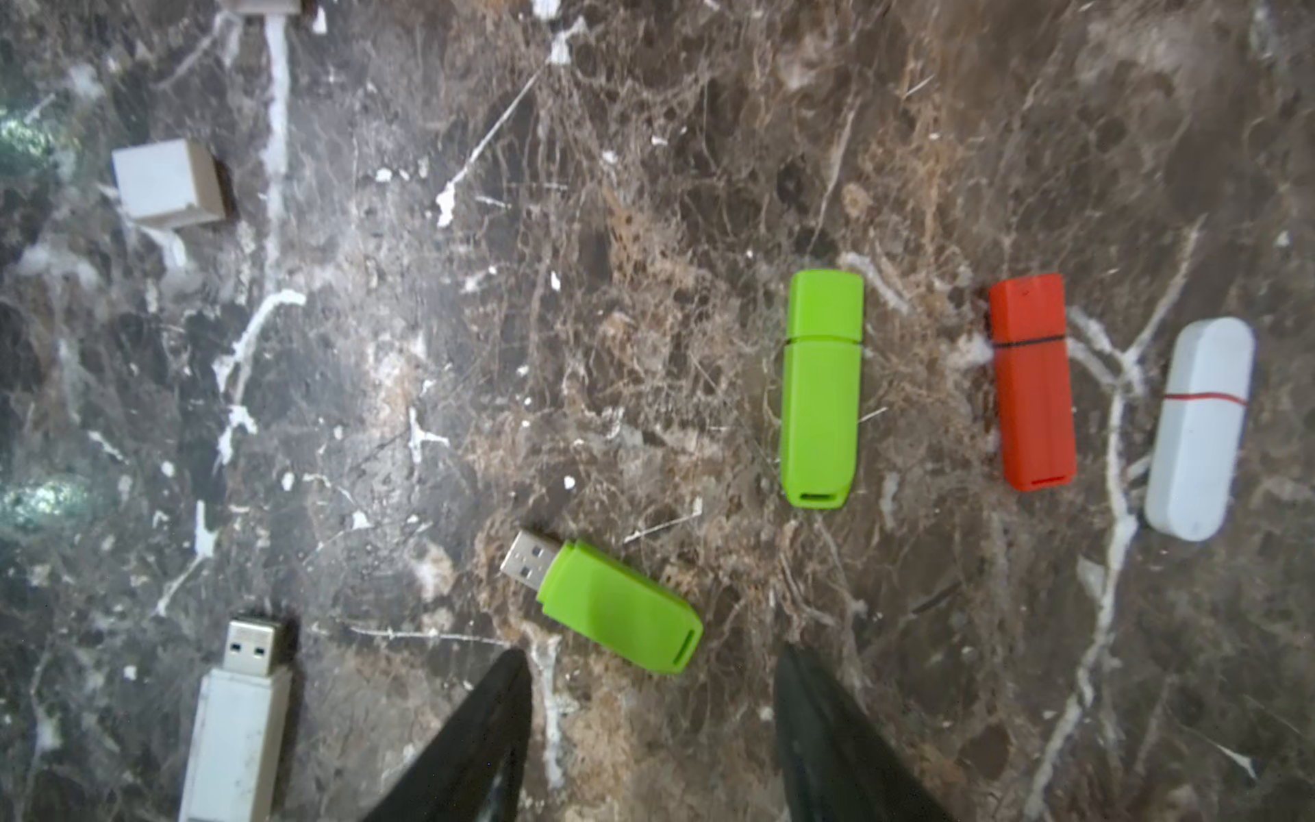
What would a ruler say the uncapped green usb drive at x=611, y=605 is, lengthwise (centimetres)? I'd guess 5.6 centimetres.
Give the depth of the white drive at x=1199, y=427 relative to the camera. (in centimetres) Roughly 13.0 centimetres from the viewpoint.
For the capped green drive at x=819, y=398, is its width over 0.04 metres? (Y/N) N
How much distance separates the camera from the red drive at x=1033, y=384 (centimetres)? Around 12.6 centimetres.
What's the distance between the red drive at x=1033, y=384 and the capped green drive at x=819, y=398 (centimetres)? I get 6.1 centimetres.
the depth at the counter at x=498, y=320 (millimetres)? About 125 millimetres.
